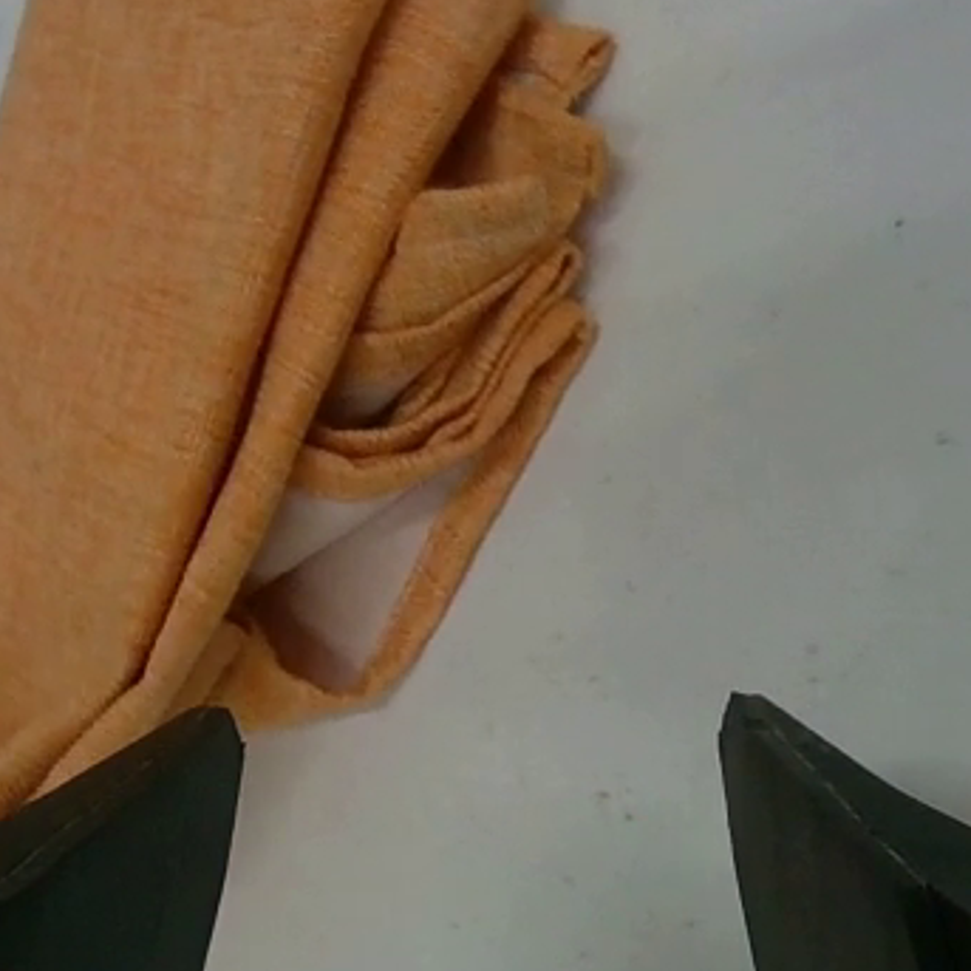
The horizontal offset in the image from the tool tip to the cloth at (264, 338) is 5 centimeters to the left.
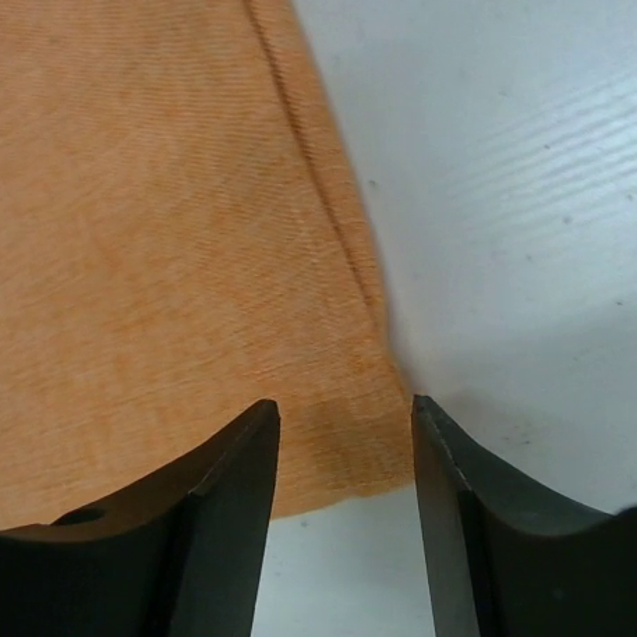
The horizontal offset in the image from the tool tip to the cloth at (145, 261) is 8 centimeters to the left.
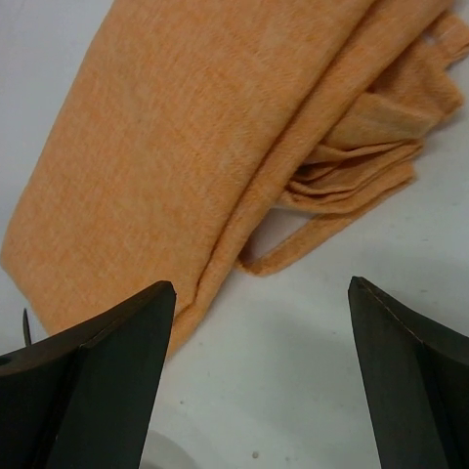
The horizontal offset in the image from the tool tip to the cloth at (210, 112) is 3 centimeters to the left.
